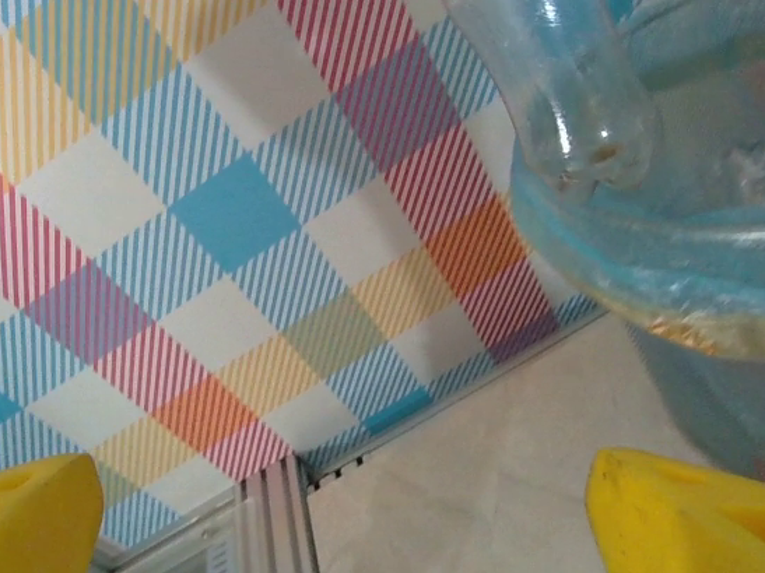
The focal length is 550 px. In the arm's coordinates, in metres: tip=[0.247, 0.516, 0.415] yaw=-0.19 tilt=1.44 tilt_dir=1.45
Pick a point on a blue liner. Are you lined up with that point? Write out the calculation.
Blue liner: pixel (676, 264)
Spot straight below the gripper: below the picture
Error right in the picture ≈ 0.109 m
Error up in the picture ≈ 0.153 m
Picture right, in the arm's axes = (cos(yaw), sin(yaw)) = (cos(-0.19), sin(-0.19)) = (0.982, -0.189)
Picture up, in the arm's axes = (-sin(yaw), cos(yaw)) = (0.189, 0.982)
Move = error right × picture right + error up × picture up = 0.109 × (0.982, -0.189) + 0.153 × (0.189, 0.982) = (0.136, 0.130) m
New position = tip + move = (0.247, 0.516) + (0.136, 0.130) = (0.383, 0.646) m
Distance to move = √(0.136² + 0.130²) = 0.188 m
Lined up (within 0.02 m)? 0.188 ≥ 0.02, so no
